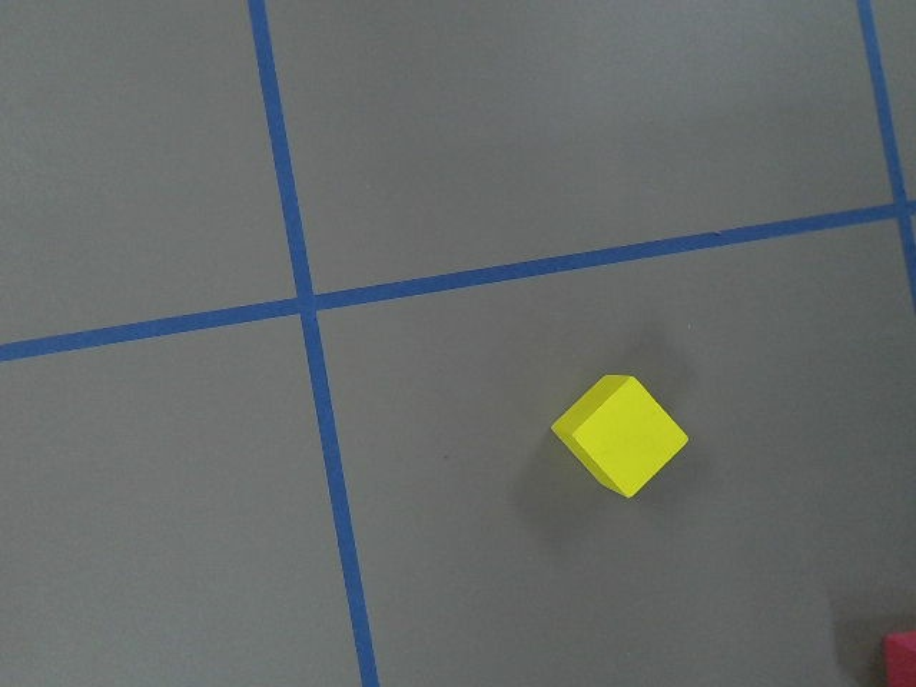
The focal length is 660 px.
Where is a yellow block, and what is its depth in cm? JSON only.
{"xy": [621, 435], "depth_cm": 37.4}
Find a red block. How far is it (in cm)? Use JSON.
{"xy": [898, 644], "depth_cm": 42.7}
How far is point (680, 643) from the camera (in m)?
0.43
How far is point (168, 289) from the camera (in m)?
0.40
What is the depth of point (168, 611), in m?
0.40
